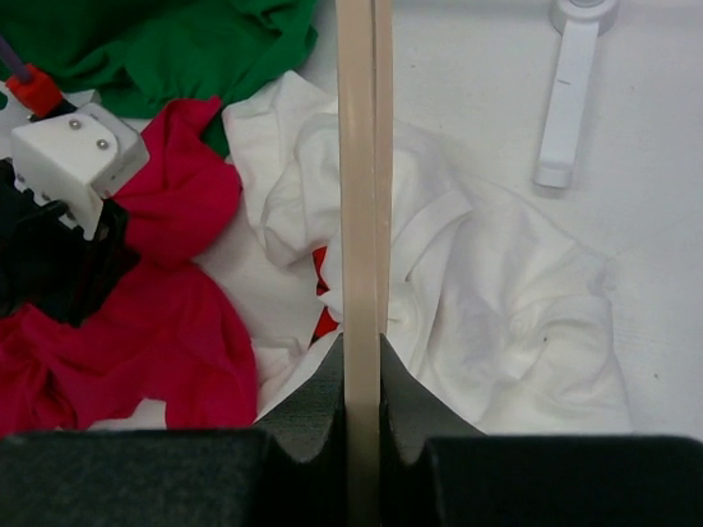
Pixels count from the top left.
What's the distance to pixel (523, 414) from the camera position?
~375 mm
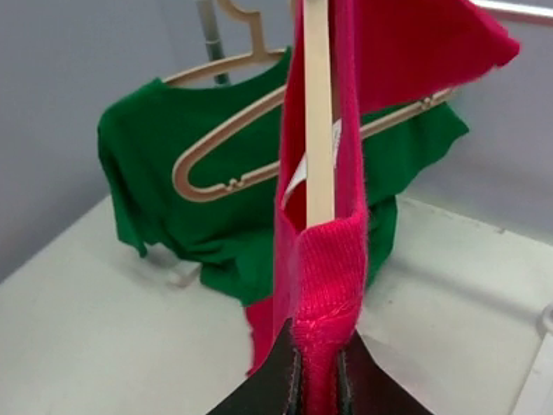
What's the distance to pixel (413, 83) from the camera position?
~251 mm
